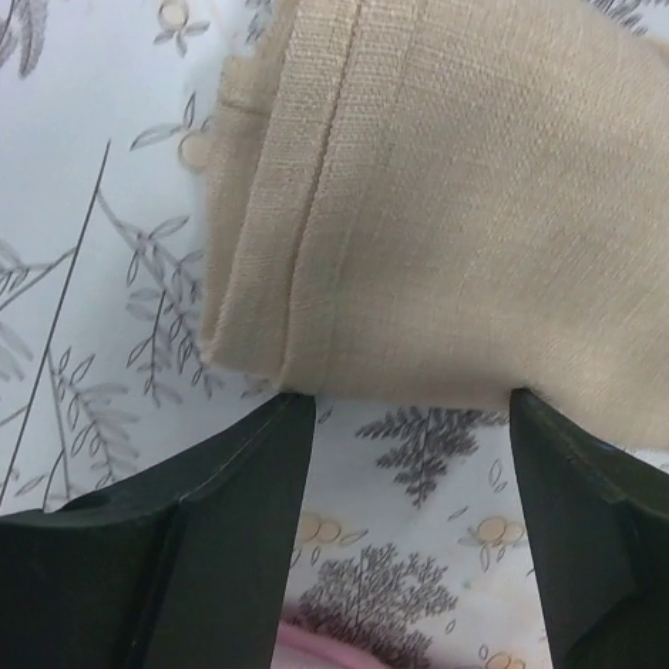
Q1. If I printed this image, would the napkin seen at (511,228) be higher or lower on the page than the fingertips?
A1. Higher

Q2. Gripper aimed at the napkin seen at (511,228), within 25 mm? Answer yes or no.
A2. No

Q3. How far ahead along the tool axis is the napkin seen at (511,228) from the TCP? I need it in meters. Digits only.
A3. 0.02

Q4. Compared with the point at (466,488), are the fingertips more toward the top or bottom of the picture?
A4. Top

